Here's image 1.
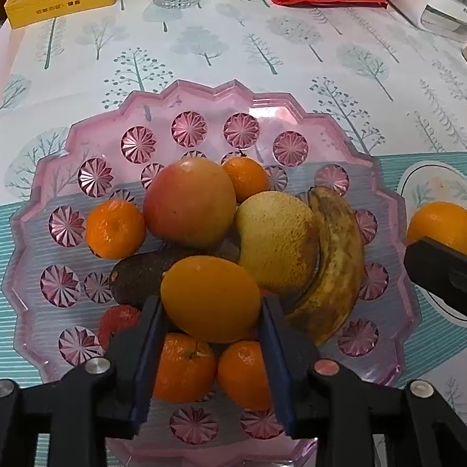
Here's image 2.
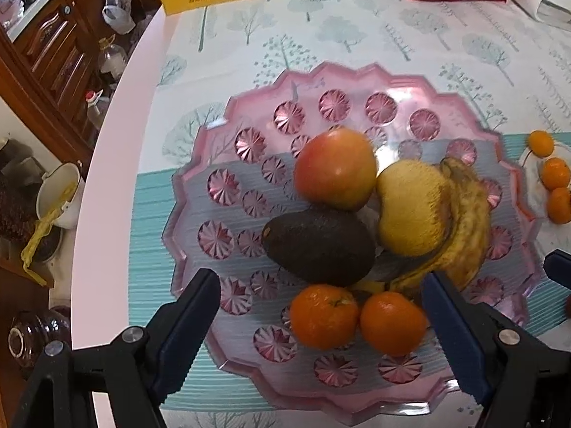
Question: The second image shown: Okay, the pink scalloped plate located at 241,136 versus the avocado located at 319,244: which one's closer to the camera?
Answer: Between the avocado located at 319,244 and the pink scalloped plate located at 241,136, the nearer to the camera turns out to be the avocado.

